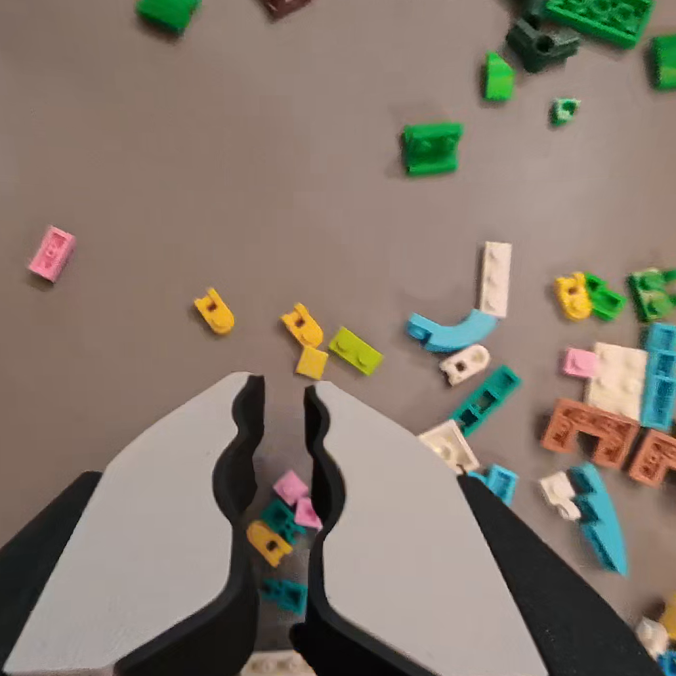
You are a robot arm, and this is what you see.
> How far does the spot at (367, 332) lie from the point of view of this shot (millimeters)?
177 mm.
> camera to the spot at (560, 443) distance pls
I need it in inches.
6.7 in.
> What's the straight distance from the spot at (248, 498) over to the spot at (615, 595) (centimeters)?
12.9 cm.
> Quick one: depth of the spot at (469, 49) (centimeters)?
20.6 cm.
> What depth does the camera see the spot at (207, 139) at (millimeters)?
190 mm.
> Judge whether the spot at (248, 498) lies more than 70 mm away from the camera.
Yes.
